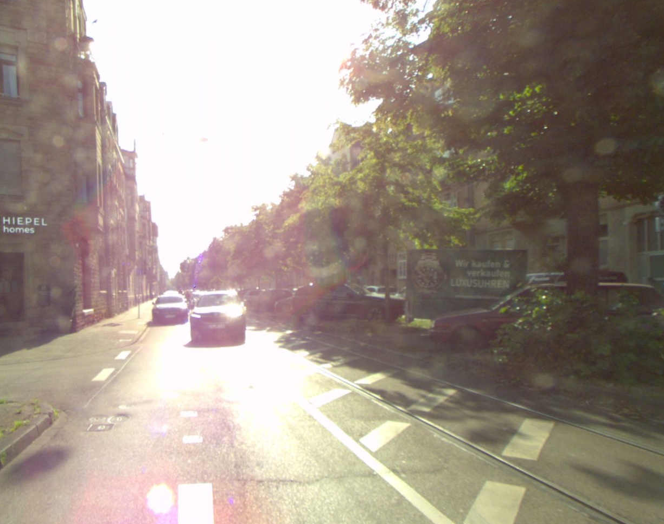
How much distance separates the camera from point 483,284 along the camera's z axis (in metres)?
13.3

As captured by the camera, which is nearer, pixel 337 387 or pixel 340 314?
pixel 337 387

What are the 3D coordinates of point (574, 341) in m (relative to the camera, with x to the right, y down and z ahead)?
(3.19, 1.16, 8.11)

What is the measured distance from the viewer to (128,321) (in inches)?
982

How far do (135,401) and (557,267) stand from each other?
661 centimetres

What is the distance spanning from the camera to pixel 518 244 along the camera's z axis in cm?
2988

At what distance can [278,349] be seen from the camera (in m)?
13.4

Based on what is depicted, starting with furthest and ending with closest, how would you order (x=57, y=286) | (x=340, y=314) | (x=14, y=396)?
(x=340, y=314), (x=57, y=286), (x=14, y=396)

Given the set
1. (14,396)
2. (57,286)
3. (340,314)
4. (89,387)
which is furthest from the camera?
(340,314)

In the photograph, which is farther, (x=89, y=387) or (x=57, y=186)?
(x=57, y=186)

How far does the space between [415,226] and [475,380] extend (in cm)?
786

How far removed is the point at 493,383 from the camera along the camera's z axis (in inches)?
335

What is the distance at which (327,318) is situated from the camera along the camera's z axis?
68.8 ft

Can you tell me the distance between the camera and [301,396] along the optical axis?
7.57 m

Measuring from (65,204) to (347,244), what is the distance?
1042 cm

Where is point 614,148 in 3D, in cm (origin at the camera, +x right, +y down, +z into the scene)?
(342, -143, 785)

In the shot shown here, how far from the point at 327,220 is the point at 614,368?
1027 cm

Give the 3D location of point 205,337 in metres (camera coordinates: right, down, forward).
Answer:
(-4.51, 2.65, 16.69)

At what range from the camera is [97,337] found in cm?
1612

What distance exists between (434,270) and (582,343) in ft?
19.5

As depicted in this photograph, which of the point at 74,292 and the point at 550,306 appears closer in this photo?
the point at 550,306

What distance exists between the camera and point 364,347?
43.8ft

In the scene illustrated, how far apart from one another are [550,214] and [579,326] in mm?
1904
